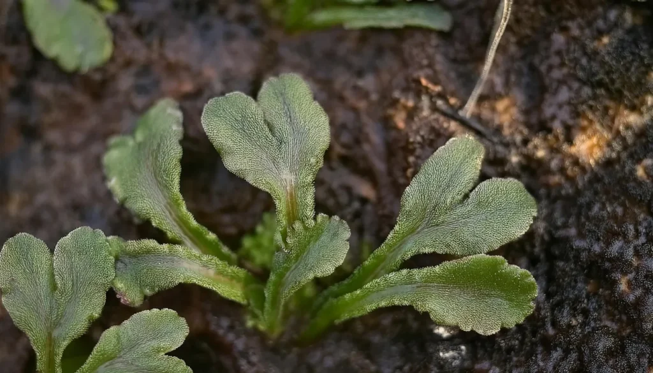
1. Range to the small liverwort plant @ (309, 237) (millimetres)? Reply in plain English.
The small liverwort plant @ (309, 237) appears at a camera distance of 75 millimeters.
2. What's the span of the small liverwort plant @ (309, 237) along its longest direction (millimetres)? Reply in plain English.
The physical length of the small liverwort plant @ (309, 237) comes to roughly 39 millimeters.
